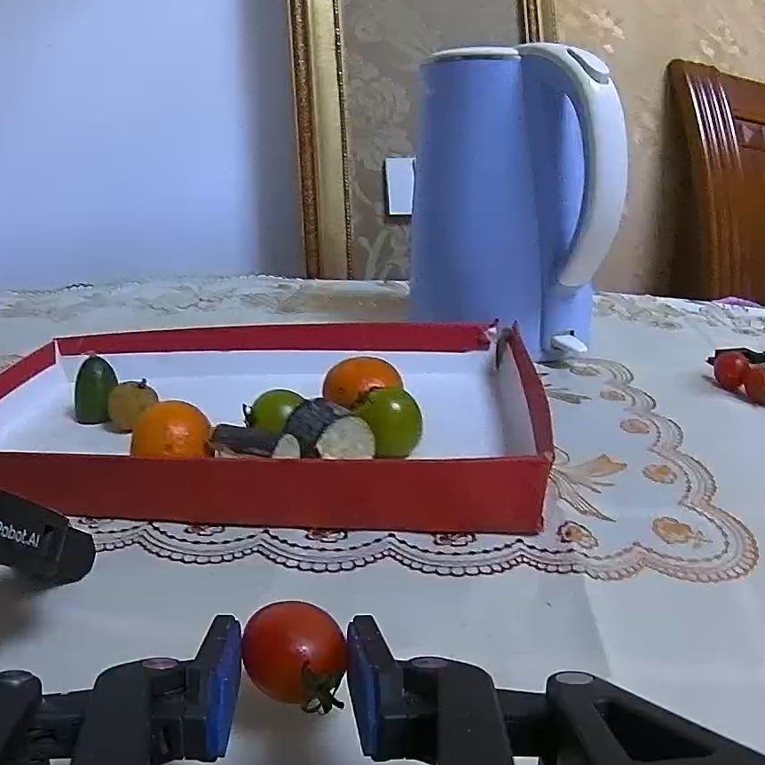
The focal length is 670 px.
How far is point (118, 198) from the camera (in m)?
1.03
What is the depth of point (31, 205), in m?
1.03
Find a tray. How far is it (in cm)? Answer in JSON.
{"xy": [479, 469], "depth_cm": 24.6}
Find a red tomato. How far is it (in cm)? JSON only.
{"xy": [292, 644], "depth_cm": 13.4}
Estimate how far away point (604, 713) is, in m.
0.08
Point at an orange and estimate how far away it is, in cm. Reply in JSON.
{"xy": [169, 429], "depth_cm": 28.1}
